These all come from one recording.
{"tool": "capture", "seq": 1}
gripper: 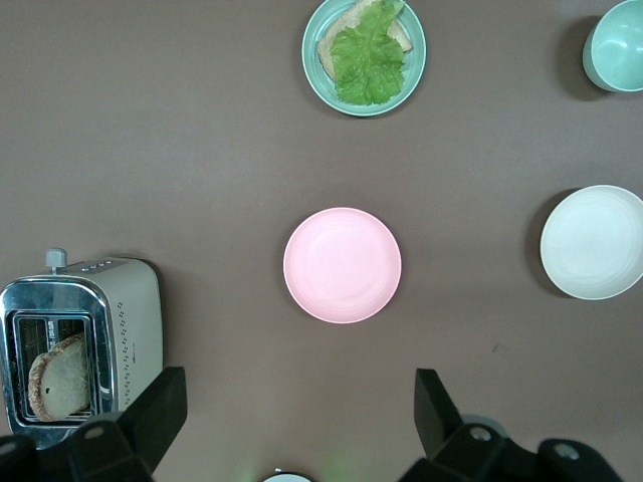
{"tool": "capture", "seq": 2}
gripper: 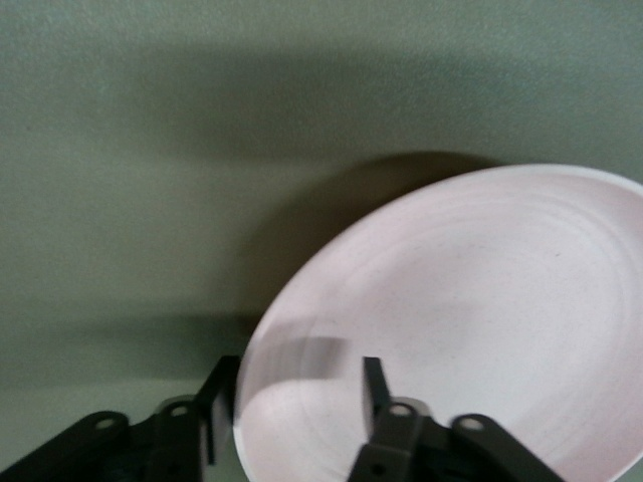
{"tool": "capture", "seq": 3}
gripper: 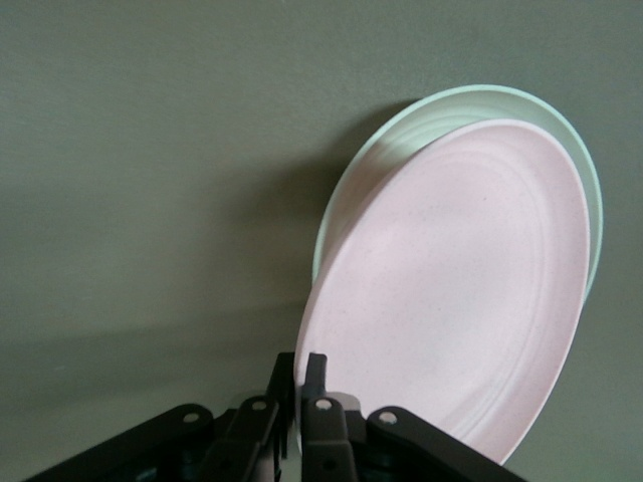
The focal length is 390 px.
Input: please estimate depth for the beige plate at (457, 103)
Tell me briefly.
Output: Roughly 0.209 meters.
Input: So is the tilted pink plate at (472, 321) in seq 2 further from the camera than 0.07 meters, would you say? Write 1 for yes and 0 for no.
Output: 1
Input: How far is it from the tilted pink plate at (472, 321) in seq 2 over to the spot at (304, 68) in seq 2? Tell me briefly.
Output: 0.117 meters
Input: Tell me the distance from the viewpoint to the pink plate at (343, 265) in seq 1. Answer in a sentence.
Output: It's about 0.678 meters away.
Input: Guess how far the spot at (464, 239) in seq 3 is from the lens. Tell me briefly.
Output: Roughly 0.182 meters.
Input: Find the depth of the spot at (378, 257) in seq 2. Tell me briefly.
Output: Looks like 0.139 meters.
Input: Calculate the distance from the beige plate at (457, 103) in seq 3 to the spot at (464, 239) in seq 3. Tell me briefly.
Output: Roughly 0.078 meters in a straight line.
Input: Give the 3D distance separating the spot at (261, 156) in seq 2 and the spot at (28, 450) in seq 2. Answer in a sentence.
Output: They're about 0.157 meters apart.
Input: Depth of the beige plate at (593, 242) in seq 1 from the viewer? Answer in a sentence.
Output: I'd estimate 0.670 meters.
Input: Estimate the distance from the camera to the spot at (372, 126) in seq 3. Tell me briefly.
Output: Roughly 0.216 meters.
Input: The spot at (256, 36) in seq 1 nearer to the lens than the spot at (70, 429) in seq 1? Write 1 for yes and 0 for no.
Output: 0
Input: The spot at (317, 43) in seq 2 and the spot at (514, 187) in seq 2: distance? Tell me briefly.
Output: Just about 0.082 meters.
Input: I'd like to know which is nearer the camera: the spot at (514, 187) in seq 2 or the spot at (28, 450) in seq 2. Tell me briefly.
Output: The spot at (514, 187) in seq 2.
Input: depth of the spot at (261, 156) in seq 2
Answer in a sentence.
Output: I'd say 0.129 meters.
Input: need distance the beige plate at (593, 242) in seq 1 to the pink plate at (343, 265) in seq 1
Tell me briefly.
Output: Around 0.436 meters.
